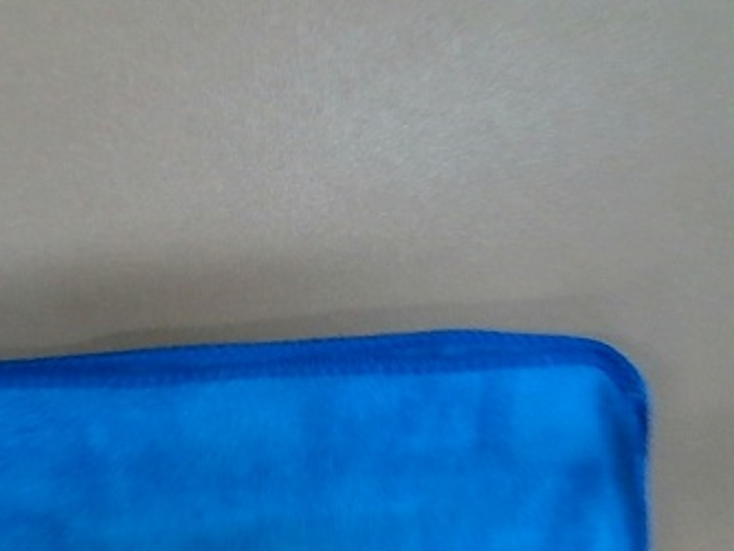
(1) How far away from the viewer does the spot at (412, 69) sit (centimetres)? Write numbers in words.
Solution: twenty-six centimetres
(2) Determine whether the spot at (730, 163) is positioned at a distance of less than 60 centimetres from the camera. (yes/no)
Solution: yes
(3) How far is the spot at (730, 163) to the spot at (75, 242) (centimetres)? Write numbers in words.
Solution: twenty centimetres
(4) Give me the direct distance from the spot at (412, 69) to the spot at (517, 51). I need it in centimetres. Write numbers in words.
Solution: three centimetres
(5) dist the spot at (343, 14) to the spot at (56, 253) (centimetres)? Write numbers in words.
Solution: eleven centimetres
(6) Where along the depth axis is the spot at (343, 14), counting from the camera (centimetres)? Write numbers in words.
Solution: twenty-six centimetres
